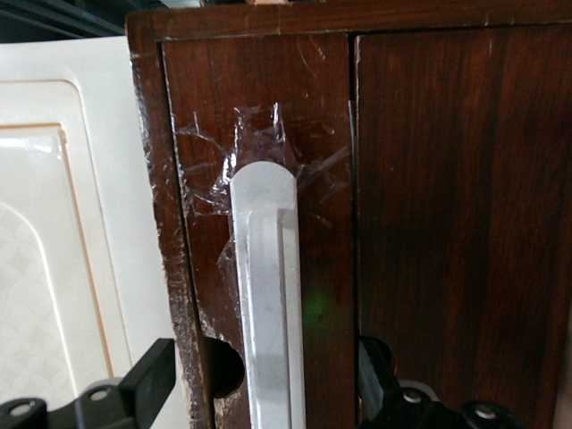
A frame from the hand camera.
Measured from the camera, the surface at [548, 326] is 7.4 inches away.
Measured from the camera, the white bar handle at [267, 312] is 5.6 inches away.
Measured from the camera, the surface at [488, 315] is 7.2 inches away.
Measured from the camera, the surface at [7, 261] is 7.0 inches away.
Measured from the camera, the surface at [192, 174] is 6.3 inches away.
